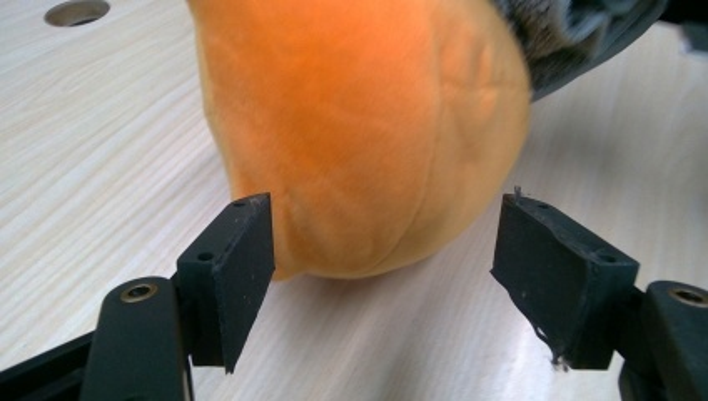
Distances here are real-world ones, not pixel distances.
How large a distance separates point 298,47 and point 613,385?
6.56 inches

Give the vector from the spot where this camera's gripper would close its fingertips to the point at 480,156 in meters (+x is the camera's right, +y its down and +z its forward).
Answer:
(0.032, -0.022, 0.007)

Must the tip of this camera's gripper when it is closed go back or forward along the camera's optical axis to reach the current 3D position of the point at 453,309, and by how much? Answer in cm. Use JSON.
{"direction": "forward", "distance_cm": 4.3}

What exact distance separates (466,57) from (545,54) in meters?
0.054

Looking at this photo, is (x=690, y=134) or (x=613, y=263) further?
(x=690, y=134)

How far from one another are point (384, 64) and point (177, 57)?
230mm

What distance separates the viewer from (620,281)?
0.221ft

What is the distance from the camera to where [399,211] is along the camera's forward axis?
0.108 m

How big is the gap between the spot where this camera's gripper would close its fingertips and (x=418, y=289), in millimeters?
61

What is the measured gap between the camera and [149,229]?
0.178 meters

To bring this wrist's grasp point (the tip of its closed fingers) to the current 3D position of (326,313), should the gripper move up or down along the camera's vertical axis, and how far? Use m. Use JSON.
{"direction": "down", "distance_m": 0.041}

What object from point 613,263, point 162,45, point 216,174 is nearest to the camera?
point 613,263

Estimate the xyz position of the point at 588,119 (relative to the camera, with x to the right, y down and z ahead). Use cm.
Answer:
(15.2, -5.3, 23.4)

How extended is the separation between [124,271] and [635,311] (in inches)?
7.27

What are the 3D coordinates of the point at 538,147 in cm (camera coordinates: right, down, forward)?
(11.1, -3.2, 21.7)

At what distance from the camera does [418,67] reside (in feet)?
0.321

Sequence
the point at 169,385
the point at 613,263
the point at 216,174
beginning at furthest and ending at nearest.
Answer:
the point at 216,174
the point at 613,263
the point at 169,385

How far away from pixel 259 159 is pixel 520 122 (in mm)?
91

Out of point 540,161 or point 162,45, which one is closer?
point 540,161

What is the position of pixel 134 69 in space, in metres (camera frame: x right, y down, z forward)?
(-0.157, -0.094, 0.257)

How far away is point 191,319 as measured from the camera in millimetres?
67

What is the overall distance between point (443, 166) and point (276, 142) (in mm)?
51

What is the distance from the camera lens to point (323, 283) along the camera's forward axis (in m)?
0.163

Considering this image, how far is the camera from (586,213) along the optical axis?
18.9 centimetres

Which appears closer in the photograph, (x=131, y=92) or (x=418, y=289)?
(x=418, y=289)

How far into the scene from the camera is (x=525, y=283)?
3.48 inches

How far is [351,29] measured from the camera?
94 mm
